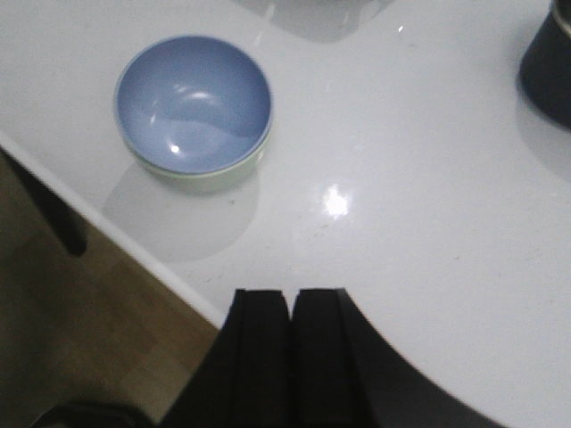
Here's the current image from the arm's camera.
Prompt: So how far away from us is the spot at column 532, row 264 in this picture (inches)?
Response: 15.3 inches.

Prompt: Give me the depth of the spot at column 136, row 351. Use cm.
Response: 108.5 centimeters.

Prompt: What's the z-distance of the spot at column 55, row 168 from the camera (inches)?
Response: 16.9 inches.

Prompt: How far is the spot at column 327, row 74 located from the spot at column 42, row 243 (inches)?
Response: 41.5 inches.

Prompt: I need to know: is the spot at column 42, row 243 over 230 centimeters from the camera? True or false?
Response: False.

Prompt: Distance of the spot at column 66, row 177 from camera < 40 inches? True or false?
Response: True.

